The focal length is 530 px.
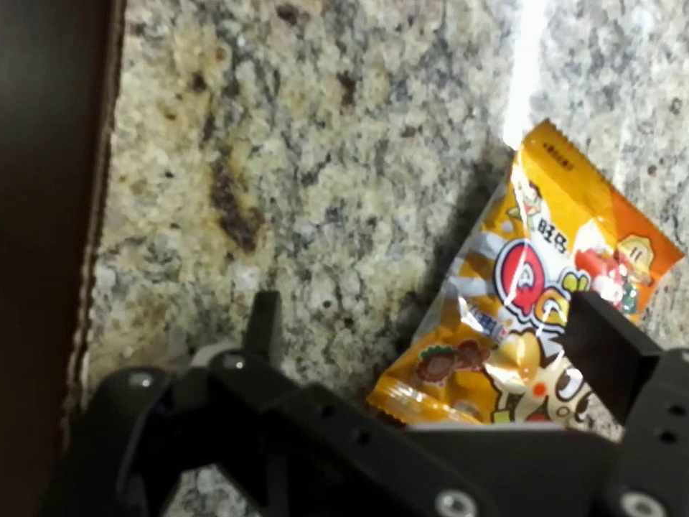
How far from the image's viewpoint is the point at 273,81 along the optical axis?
0.17 metres

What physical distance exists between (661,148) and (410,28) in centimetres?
12.0

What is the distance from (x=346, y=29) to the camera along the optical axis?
0.17 meters

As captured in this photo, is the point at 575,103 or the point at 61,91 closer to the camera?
the point at 61,91

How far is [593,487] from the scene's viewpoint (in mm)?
84

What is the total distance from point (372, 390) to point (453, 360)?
1.13 inches

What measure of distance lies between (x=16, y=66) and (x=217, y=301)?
85 mm

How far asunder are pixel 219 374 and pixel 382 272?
85 mm

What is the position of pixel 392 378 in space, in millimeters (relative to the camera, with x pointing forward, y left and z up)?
(175, -16, -40)

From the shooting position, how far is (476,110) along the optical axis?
0.19 m

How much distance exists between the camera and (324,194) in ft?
0.57

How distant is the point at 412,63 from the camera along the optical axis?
18.0cm

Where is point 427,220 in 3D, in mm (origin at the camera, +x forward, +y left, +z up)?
(187, -29, 14)

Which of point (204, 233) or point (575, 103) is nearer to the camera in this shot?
point (204, 233)

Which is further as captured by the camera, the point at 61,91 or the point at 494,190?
the point at 494,190

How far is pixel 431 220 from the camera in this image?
0.617 ft

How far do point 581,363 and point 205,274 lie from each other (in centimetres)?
11.5

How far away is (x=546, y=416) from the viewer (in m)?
0.19

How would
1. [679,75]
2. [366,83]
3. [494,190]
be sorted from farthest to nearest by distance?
1. [679,75]
2. [494,190]
3. [366,83]

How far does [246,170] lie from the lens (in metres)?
0.17

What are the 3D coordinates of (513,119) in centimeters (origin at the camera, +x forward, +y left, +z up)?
(19.5, -6.2, 5.1)

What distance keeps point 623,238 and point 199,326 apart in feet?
0.51

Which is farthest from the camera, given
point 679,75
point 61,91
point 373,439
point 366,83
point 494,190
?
point 679,75
